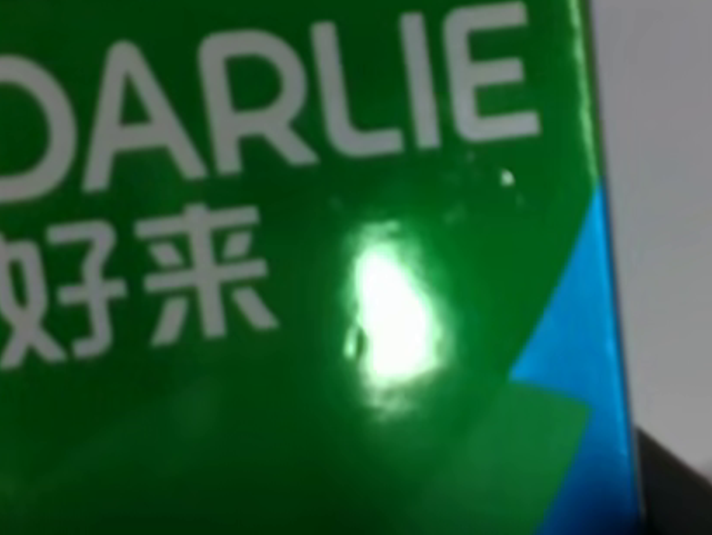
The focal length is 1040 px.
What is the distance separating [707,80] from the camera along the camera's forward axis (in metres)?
0.303

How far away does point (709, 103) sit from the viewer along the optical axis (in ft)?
0.999

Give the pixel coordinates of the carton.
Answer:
[259, 277]

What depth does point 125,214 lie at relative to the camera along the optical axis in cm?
8.1

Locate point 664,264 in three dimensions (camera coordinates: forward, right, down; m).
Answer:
(0.331, 0.099, -0.001)

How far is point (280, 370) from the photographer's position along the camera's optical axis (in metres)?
0.083

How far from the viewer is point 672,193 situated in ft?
1.046

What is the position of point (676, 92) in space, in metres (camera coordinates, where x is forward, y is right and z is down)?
(0.311, 0.097, -0.053)

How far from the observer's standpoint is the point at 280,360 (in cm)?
8.3

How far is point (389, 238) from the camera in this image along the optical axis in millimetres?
83

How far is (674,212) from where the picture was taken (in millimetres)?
321
